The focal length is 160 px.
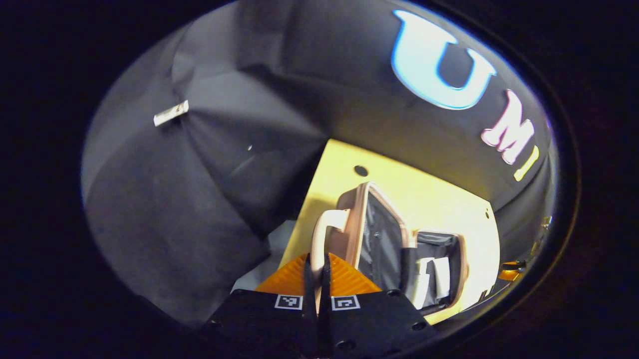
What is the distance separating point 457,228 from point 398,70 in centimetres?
71.2

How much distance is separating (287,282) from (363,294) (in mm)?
51

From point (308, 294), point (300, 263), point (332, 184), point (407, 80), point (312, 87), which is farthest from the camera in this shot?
point (332, 184)

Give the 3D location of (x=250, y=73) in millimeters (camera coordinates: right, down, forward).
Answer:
(-175, -298, 270)

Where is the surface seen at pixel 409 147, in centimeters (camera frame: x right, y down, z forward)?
(28.3, -13.0, 46.6)

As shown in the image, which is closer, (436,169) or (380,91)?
(380,91)

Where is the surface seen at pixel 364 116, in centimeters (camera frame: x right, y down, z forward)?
(11.4, -21.1, 40.8)

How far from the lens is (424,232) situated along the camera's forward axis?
0.37 meters

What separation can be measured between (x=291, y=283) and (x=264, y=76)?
1.453 ft

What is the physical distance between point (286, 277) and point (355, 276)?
0.164ft

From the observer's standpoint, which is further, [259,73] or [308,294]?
[259,73]

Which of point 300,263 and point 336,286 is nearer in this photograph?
point 336,286

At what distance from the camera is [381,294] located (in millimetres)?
66

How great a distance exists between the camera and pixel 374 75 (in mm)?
266

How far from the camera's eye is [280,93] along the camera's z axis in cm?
36.6

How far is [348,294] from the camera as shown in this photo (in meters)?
0.08

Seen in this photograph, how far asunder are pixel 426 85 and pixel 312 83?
0.27 m

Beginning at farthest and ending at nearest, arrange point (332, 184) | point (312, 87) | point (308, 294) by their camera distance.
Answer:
point (332, 184) > point (312, 87) > point (308, 294)

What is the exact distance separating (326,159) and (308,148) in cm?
11.1

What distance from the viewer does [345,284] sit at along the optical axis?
87 mm

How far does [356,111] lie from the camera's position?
39.7 cm

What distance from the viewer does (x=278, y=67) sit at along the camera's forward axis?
27.9 centimetres

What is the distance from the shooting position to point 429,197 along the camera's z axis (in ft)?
1.87
